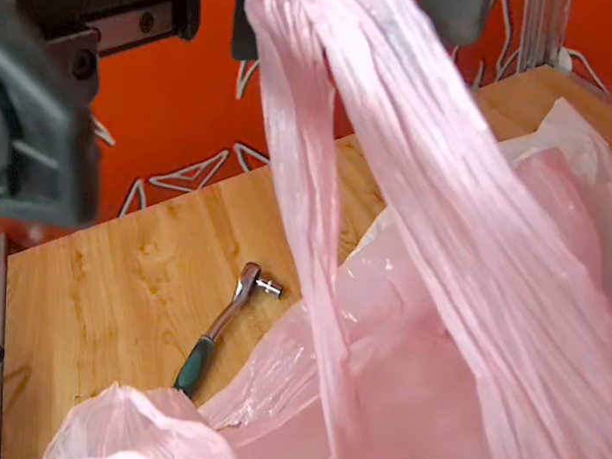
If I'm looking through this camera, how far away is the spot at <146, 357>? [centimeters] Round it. 55cm
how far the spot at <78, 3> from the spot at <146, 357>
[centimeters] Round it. 46cm
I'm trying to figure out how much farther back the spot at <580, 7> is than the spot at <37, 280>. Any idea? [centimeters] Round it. 14cm
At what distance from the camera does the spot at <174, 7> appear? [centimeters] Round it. 16cm
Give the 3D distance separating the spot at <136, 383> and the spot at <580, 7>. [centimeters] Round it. 66cm
